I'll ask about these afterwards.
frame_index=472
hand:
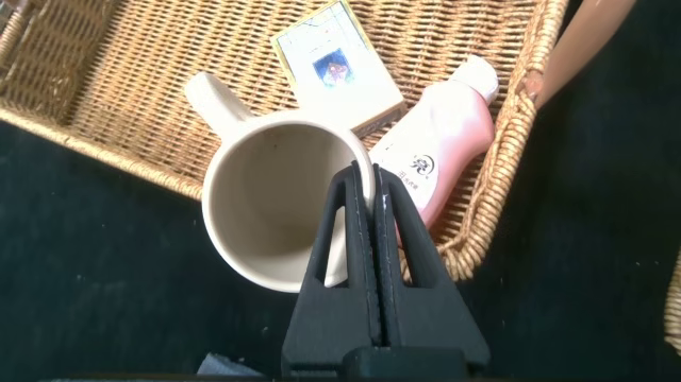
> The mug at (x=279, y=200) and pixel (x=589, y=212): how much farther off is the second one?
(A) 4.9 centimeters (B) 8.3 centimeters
(A)
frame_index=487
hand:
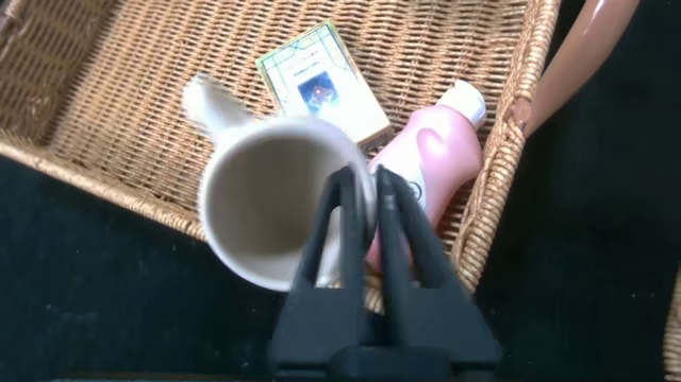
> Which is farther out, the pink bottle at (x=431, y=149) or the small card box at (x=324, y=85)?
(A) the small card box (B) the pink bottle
(A)
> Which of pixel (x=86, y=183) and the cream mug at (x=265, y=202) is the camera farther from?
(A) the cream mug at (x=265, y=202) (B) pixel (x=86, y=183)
(B)
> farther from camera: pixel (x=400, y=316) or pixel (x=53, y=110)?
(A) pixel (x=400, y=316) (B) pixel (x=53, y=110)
(B)
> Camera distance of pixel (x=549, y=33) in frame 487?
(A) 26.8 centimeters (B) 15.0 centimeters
(B)
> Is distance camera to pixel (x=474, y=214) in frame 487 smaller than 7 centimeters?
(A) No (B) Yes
(A)
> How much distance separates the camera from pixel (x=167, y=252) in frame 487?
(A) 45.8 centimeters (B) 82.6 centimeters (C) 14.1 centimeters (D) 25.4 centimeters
(D)
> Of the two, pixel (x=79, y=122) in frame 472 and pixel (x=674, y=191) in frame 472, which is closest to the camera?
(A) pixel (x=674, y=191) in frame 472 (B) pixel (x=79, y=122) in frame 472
(A)
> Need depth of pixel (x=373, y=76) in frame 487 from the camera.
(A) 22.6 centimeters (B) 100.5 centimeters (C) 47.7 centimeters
(A)
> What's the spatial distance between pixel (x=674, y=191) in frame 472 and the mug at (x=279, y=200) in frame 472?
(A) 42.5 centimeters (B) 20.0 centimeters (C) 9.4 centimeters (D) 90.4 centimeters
(B)
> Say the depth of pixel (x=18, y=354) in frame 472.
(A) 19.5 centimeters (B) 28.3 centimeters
(B)
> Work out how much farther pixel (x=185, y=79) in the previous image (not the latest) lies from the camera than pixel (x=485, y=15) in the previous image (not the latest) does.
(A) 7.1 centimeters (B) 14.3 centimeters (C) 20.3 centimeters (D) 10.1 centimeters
(A)
